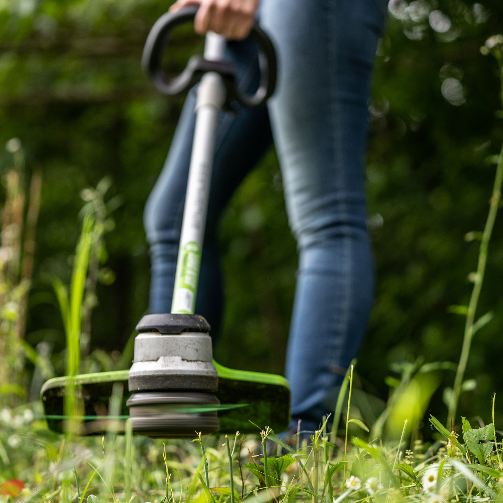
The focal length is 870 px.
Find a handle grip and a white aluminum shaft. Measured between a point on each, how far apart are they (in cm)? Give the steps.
Handle grip: at (205, 65), depth ≈ 128.6 cm
White aluminum shaft: at (199, 180), depth ≈ 119.7 cm
Gap in the image plane ≈ 17.9 cm
Depth gap = 128.6 − 119.7 = 8.9 cm
Straight-line distance = √(gap in the image plane² + depth gap²) = √(17.9² + 8.9²) = 20.0 cm
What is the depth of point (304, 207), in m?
1.35
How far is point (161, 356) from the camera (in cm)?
100.7
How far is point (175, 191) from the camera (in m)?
1.47
